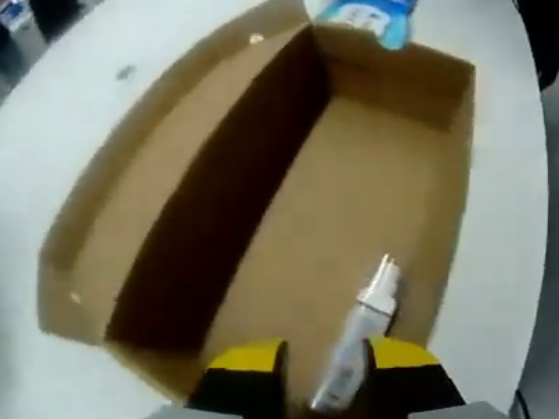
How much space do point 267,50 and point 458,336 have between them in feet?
0.932

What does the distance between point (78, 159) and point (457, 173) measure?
422 millimetres

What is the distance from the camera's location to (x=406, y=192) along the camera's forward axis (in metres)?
0.234

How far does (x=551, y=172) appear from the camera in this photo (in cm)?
25.5

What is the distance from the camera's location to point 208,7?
1.468ft

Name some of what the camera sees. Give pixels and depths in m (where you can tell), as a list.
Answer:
- small white tube [360,331]: 0.170 m
- white table [80,116]
- cardboard shoe box [392,179]: 0.242 m

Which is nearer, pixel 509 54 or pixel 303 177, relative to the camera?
pixel 303 177

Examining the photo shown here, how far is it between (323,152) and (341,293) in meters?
0.128

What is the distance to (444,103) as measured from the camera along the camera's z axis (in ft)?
0.740

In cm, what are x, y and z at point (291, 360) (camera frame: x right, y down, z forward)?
(0.5, 10.9, 19.3)

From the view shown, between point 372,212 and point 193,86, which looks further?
point 193,86

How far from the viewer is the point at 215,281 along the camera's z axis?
0.221 m

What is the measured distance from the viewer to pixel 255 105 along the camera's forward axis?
208 millimetres

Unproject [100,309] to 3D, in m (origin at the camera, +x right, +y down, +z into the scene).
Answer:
(-0.114, 0.060, 0.150)

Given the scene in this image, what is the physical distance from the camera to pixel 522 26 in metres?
0.345

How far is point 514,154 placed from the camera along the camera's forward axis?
0.235m

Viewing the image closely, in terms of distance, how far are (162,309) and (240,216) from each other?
0.095 metres
